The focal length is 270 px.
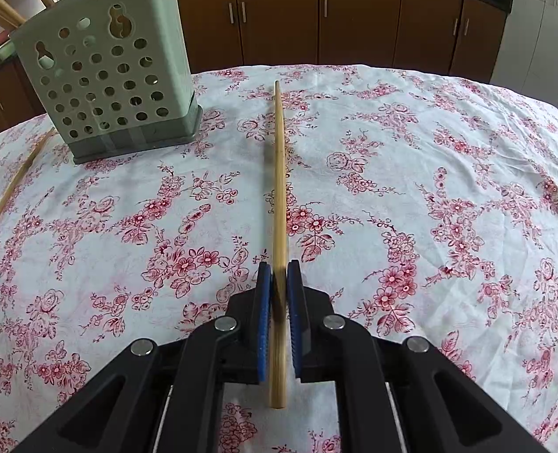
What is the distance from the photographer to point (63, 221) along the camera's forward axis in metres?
0.153

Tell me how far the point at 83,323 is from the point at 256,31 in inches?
50.91

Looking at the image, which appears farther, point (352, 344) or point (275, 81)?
point (275, 81)

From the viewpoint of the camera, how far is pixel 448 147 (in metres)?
0.186

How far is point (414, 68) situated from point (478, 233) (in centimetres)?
143.4

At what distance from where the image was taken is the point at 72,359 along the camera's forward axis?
0.327ft

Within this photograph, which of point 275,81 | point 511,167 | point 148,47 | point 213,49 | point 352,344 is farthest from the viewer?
point 213,49

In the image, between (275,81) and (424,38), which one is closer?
(275,81)

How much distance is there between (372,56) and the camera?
1106 mm

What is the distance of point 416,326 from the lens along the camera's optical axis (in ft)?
0.359

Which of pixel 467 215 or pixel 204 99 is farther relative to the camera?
pixel 204 99

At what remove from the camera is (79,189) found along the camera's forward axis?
171 mm

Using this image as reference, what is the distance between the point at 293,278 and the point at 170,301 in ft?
0.207

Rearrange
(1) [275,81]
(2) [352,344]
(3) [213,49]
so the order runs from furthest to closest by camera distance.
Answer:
(3) [213,49] > (1) [275,81] > (2) [352,344]

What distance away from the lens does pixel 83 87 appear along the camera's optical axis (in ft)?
0.453

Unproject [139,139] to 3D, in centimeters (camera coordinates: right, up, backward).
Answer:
(-11.1, 6.7, -18.6)

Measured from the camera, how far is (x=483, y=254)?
0.126 metres

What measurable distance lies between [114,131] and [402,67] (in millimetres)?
1449

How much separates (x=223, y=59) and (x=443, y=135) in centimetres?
123.4

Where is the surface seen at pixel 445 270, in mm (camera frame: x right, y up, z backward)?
(88, -25, -124)

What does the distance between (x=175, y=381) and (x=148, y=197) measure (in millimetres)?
135

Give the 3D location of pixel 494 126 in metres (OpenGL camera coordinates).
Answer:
(0.228, 0.099, -0.205)

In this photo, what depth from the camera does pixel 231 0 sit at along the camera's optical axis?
868 mm
